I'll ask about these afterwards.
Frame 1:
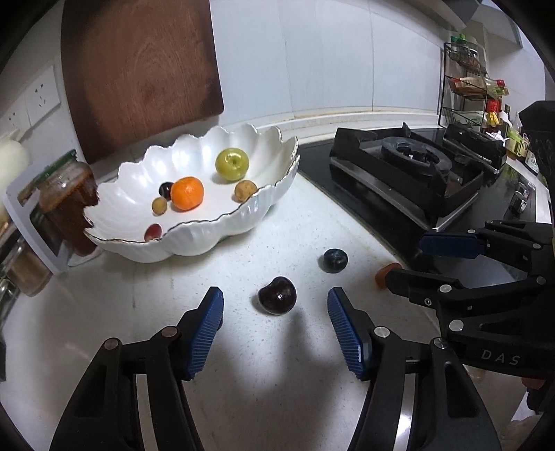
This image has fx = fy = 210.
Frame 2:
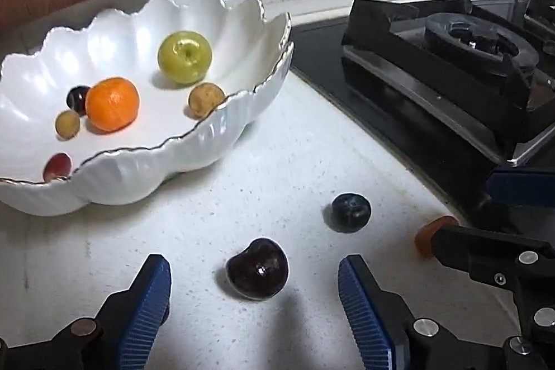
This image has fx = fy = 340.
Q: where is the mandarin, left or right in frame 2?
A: left
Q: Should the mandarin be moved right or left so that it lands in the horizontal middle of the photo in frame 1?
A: right
